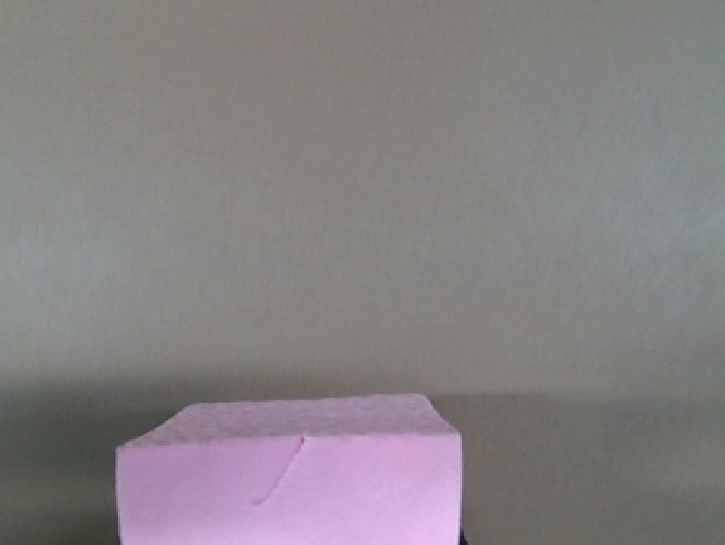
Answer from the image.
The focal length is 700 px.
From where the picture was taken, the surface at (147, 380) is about 9.6 in away.
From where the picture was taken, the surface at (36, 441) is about 9.7 in away.
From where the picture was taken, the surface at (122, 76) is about 9.8 in away.
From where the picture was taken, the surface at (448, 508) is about 4.6 in away.
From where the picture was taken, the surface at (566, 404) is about 9.1 in away.
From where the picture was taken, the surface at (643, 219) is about 9.1 in away.
